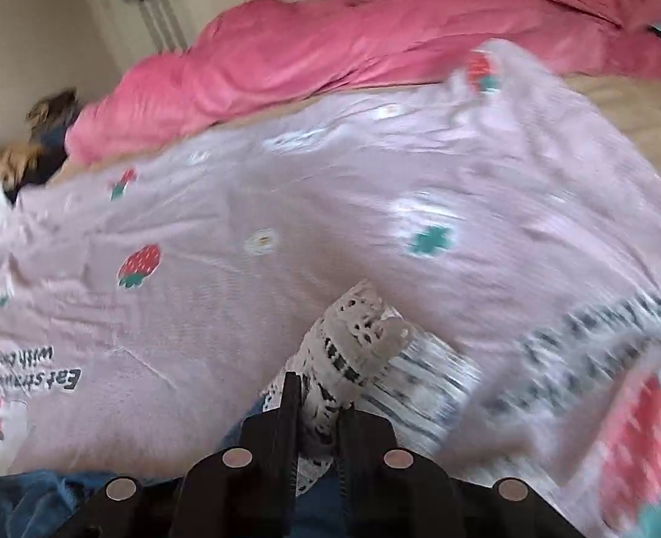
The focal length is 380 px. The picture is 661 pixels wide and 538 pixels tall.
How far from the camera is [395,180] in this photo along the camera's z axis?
1.201 ft

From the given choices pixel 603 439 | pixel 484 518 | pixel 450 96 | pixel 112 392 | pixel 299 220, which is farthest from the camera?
pixel 450 96

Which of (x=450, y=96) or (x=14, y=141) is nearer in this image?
(x=450, y=96)

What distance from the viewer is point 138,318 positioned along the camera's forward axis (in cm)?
32.0

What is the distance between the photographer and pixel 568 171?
1.000ft

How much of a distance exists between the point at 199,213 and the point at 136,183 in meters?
0.194

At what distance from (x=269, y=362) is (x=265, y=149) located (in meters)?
0.341

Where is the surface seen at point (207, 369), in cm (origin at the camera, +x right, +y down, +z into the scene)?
(-9.2, 7.5, 26.4)

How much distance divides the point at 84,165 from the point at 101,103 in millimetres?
187

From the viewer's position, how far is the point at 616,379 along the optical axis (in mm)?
163

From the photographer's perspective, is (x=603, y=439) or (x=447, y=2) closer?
(x=603, y=439)

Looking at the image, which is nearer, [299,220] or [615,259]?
[615,259]

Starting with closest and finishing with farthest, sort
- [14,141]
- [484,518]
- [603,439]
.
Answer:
[484,518] < [603,439] < [14,141]

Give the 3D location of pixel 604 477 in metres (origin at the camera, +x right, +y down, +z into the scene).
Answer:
(0.141, 0.101, 0.130)

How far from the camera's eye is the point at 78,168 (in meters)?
0.798

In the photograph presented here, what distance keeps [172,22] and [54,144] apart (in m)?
1.649

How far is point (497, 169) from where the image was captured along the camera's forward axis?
0.338 metres

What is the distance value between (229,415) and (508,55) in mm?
469

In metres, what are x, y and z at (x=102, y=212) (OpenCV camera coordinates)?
(-0.353, -0.093, 0.503)

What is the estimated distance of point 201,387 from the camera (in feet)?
0.832

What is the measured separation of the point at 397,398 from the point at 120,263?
38.9 centimetres

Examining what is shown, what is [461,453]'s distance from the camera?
0.579 feet

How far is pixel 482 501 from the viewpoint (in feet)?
0.213
